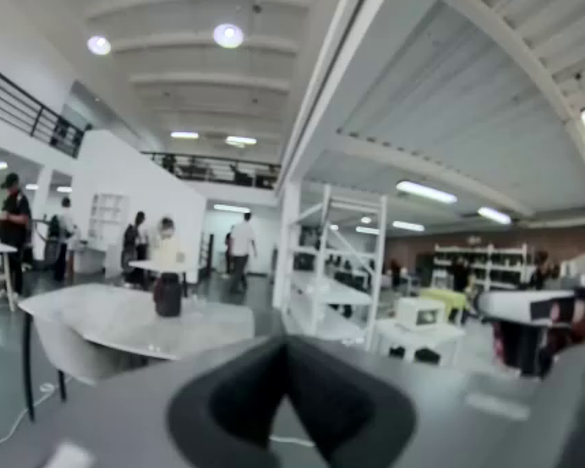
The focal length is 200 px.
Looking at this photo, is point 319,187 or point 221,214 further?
point 221,214

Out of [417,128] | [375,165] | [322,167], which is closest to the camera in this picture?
[417,128]

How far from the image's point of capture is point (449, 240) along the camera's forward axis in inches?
224.53

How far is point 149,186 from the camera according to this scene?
157.94 inches

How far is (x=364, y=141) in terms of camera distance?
2.395 metres

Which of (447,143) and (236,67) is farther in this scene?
(236,67)

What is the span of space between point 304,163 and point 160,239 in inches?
136.06

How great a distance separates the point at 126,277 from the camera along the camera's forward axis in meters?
3.668

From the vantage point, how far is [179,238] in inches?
162.03

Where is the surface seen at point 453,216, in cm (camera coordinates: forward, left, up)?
(489.6, -445.5, 49.4)

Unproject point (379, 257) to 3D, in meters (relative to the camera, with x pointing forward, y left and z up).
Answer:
(1.762, -0.782, -0.206)

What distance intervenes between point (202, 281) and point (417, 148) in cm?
508.6

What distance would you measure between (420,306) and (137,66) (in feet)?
28.923

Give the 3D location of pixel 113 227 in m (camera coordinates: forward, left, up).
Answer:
(3.709, 4.025, 0.163)

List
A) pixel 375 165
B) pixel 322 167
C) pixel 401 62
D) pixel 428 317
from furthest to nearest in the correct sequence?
pixel 322 167
pixel 375 165
pixel 428 317
pixel 401 62

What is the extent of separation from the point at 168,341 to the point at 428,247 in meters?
7.719

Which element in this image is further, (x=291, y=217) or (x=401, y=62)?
(x=291, y=217)

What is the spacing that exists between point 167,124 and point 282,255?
837.2 cm

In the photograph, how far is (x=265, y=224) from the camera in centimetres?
668.3

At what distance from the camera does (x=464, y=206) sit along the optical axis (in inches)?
164.45

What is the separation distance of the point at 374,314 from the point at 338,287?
2.088ft

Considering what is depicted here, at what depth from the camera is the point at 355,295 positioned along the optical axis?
1908 millimetres

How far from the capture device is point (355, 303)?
5.576 ft
